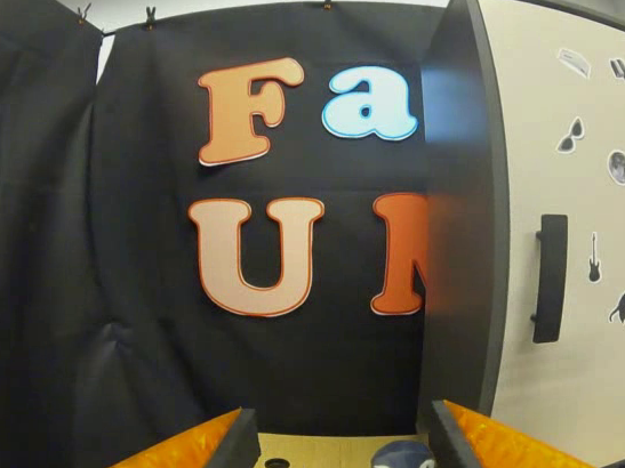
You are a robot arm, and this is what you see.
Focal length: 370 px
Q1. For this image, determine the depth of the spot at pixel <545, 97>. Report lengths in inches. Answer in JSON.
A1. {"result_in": 12.6}

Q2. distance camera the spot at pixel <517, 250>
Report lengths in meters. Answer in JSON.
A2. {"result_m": 0.329}

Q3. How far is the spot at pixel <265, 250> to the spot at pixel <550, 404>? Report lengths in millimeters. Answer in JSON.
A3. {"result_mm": 663}

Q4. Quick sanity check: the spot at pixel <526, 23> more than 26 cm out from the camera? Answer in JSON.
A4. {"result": true}

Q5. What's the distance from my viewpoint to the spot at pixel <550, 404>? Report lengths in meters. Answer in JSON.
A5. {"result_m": 0.322}

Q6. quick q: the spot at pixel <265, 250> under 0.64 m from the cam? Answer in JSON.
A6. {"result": false}

